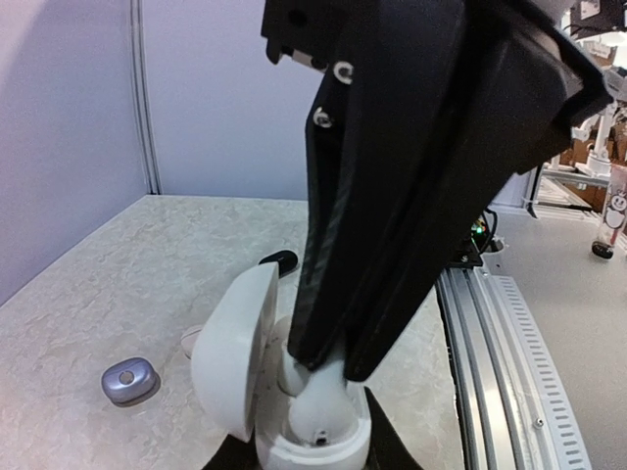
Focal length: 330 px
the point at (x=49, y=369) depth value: 30.6 centimeters
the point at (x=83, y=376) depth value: 30.8 centimeters
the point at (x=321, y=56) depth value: 9.9 centimeters
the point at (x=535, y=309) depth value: 40.7 centimeters
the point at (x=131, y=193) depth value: 81.5 centimeters
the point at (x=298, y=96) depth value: 73.3 centimeters
